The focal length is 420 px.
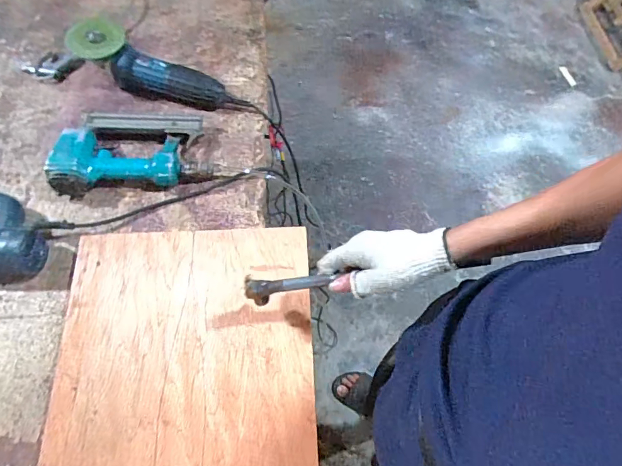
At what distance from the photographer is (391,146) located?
1.653m

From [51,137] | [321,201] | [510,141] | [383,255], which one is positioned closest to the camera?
[383,255]

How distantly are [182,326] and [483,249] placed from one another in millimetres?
397

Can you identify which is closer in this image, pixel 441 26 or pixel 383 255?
pixel 383 255

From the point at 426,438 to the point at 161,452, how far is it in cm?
32.3

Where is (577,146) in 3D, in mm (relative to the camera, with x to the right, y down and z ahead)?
(1037, -337, 1649)

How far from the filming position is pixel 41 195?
0.673 m

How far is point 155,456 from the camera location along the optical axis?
508mm

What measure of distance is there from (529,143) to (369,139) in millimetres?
623

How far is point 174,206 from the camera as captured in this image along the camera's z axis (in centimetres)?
68.4

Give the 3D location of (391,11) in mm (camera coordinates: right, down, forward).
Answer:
(381, -1054, 2015)

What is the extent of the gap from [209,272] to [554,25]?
204.0 cm

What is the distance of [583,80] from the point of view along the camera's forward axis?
175.4 cm

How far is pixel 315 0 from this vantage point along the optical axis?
81.95 inches

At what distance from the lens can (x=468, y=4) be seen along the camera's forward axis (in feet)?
6.541

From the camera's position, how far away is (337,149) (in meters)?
1.627

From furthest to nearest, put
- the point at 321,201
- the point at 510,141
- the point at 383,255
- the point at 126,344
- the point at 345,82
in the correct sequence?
the point at 345,82 > the point at 510,141 > the point at 321,201 > the point at 126,344 > the point at 383,255

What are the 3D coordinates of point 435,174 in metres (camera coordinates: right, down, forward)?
(0.474, -0.223, 1.610)

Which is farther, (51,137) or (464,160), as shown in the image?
(464,160)

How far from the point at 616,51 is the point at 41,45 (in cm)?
205.8

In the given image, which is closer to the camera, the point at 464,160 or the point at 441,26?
the point at 464,160

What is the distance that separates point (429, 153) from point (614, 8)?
1062mm

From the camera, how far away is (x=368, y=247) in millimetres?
488
